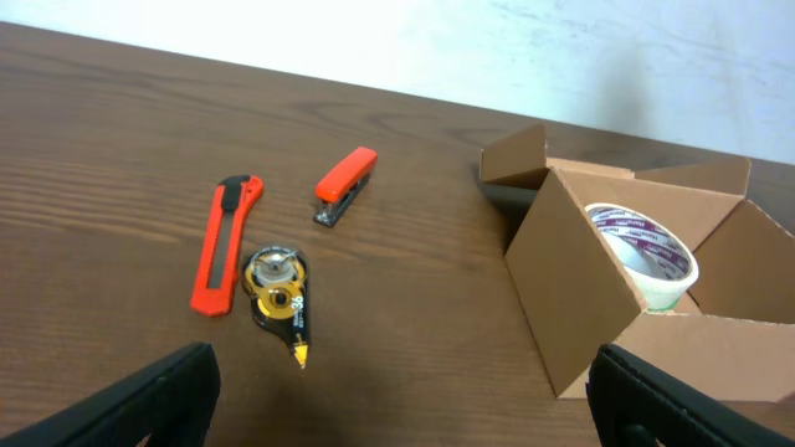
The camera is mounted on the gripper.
Question: If the wrist camera were remounted upside down, on which side of the gripper would the white roll show up in its photos, right or left?
1. right
2. left
Answer: 2.

Question: With the gripper at the image centre, which of its sides is more likely to bump the box at x=718, y=342, left or right?
1. left
2. right
Answer: 2.

